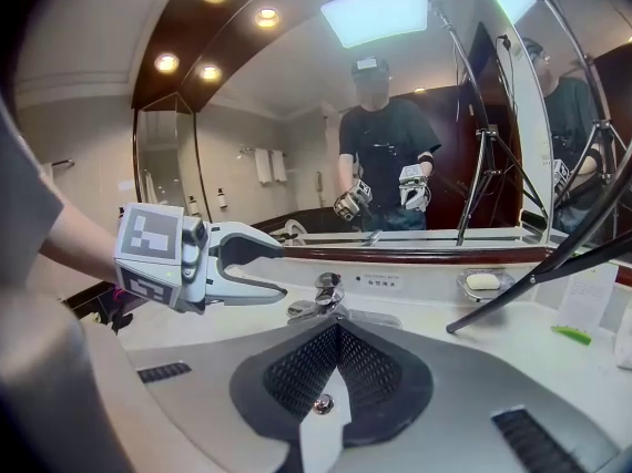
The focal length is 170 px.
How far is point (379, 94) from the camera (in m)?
0.736
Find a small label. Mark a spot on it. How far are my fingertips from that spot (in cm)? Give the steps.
Where the fingertips would meet: at (328, 309), depth ≈ 10.7 cm
Small label: at (386, 281), depth ≈ 37.0 cm
Ahead = object depth − fingertip depth = 37.0 − 10.7 = 26.3 cm
Right of the fingertips ≈ 11.6 cm
Down from the fingertips ≈ 6.4 cm
Straight-line distance = √(ahead² + right² + down²) = √(26.3² + 11.6² + 6.4²) = 29.4 cm
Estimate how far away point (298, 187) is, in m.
2.087
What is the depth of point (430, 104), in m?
1.199
